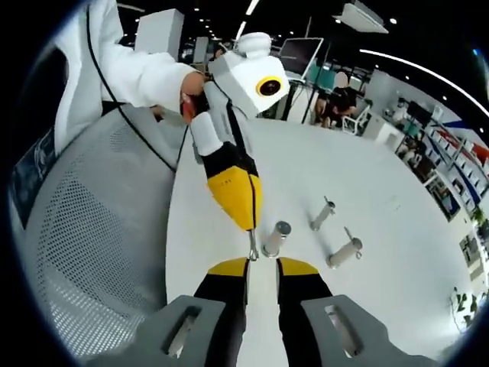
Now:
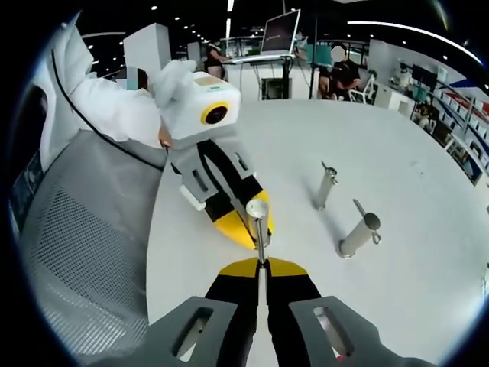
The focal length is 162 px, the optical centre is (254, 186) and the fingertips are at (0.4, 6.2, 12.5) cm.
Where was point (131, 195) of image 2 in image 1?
[145, 192]
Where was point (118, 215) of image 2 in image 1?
[131, 213]
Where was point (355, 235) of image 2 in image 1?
[342, 252]
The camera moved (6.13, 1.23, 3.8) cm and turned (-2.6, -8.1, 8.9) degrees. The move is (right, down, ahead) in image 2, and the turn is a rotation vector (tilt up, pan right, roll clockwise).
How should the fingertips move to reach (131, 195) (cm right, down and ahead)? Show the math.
Match in image 1: (145, 192)
Lens distortion: too large to triangulate
Depth ≈ 22.0 cm
Right of the camera ≈ -21.1 cm
Down from the camera ≈ 1.5 cm
From the fingertips = (right, down, depth) − fingertips = (-21.1, 1.5, 22.0) − (0.4, 6.2, 12.5) = (-21.5, -4.7, 9.5) cm
Between the fingers? no
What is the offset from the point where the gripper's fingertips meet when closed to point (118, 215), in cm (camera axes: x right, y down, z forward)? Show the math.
Match in image 1: (131, 213)
Lens distortion: too large to triangulate
Depth ≈ 18.8 cm
Right of the camera ≈ -21.7 cm
Down from the camera ≈ 4.7 cm
From the fingertips = (right, down, depth) − fingertips = (-21.7, 4.7, 18.8) − (0.4, 6.2, 12.5) = (-22.1, -1.5, 6.3) cm
Between the fingers? no
